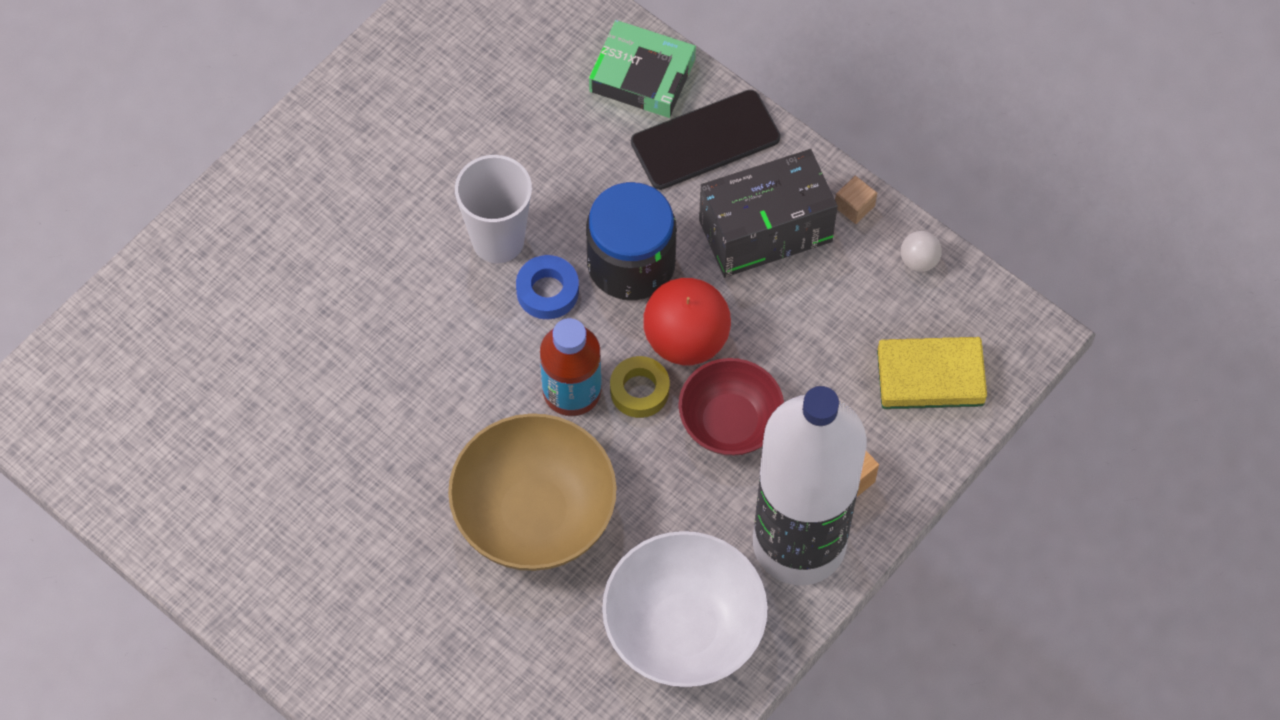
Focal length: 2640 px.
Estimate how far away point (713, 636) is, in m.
2.42
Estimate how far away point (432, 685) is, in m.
2.41
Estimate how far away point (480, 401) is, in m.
2.53
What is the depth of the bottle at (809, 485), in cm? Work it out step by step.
True size ≈ 8.5 cm
Endpoints: (760, 476), (856, 494)
Size in pixels = sqrt((856 - 760)^2 + (494 - 476)^2) = 98 px
Depth = focal length * true size / size in pixels = 2640 * 8.5 / 98 = 229.0 cm
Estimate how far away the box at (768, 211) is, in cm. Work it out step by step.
True size ≈ 13.0 cm
Endpoints: (704, 233), (830, 191)
Size in pixels = sqrt((830 - 704)^2 + (233 - 191)^2) = 133 px
Depth = focal length * true size / size in pixels = 2640 * 13.0 / 133 = 258.0 cm
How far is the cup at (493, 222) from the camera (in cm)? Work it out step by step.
True size ≈ 10.9 cm
Endpoints: (493, 155), (493, 262)
Size in pixels = 262 - 155 = 107 px
Depth = focal length * true size / size in pixels = 2640 * 10.9 / 107 = 268.9 cm
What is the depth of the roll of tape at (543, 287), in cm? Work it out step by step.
True size ≈ 6.0 cm
Endpoints: (516, 287), (578, 287)
Size in pixels = 578 - 516 = 62 px
Depth = focal length * true size / size in pixels = 2640 * 6.0 / 62 = 255.5 cm
